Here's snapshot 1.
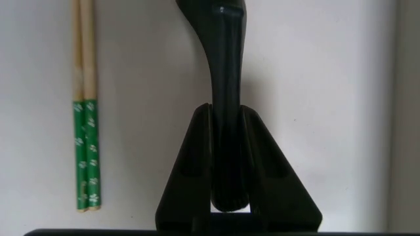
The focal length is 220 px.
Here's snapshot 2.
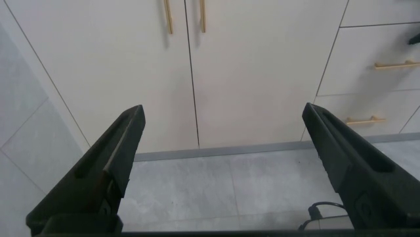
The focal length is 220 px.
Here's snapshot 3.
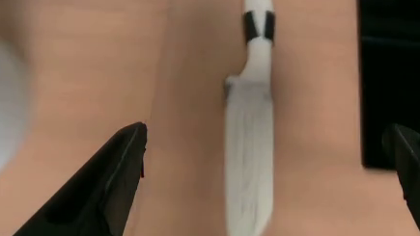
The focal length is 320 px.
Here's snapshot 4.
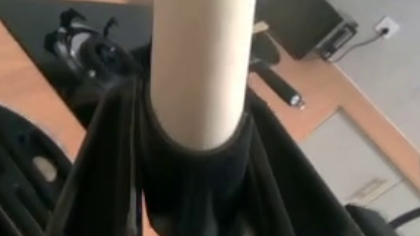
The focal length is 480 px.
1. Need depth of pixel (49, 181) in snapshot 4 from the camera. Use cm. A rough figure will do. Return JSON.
{"estimate_cm": 29}
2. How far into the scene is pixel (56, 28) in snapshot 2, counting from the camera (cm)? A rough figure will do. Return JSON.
{"estimate_cm": 51}
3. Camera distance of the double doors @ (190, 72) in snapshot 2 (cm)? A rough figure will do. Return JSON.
{"estimate_cm": 63}
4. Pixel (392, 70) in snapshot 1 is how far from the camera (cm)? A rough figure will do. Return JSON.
{"estimate_cm": 16}
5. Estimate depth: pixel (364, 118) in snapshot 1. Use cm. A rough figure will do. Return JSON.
{"estimate_cm": 16}
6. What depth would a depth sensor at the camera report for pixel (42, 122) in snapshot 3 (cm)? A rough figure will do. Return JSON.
{"estimate_cm": 32}
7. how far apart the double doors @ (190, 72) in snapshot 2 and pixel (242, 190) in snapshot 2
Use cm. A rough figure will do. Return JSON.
{"estimate_cm": 50}
